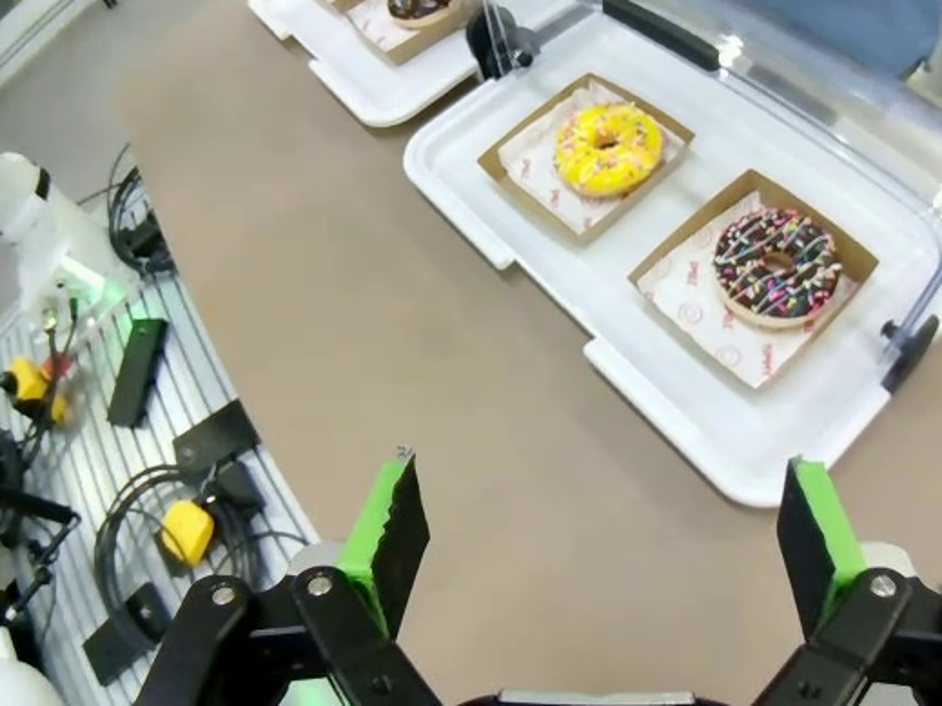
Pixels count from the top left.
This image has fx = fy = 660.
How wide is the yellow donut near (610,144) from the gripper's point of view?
0.091 metres

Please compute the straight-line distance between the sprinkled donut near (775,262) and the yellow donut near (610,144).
0.182 metres

